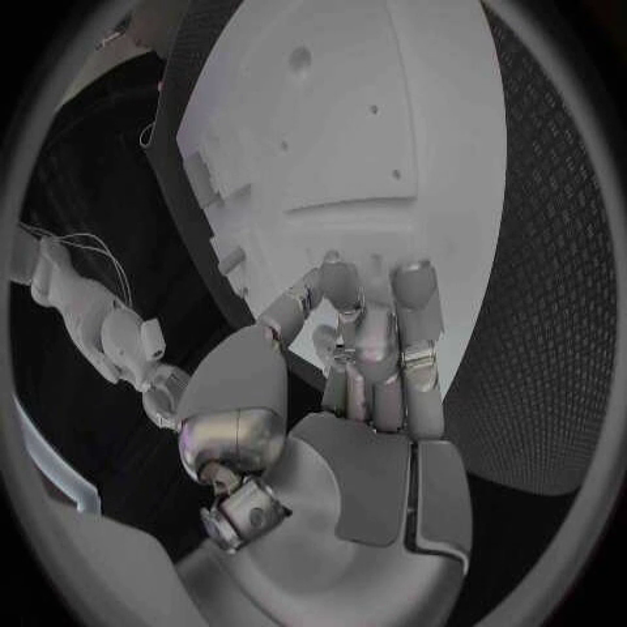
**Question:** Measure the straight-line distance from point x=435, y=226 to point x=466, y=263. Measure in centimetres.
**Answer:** Estimated: 2.6 cm.

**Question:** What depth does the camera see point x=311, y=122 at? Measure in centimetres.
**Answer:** 8.4 cm.

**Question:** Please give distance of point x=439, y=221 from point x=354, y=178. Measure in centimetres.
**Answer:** It's about 5.3 cm.

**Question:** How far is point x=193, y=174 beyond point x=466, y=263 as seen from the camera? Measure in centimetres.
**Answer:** The gap is 7.0 cm.

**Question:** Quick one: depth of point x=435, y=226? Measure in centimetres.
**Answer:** Point x=435, y=226 sits about 8.4 cm away.

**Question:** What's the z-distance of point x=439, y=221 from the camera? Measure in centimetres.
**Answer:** Its depth is about 8.1 cm.

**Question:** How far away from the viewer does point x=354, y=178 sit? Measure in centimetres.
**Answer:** I'd say 9.2 cm.

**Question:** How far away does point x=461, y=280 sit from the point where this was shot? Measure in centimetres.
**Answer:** It's 8.9 cm away.

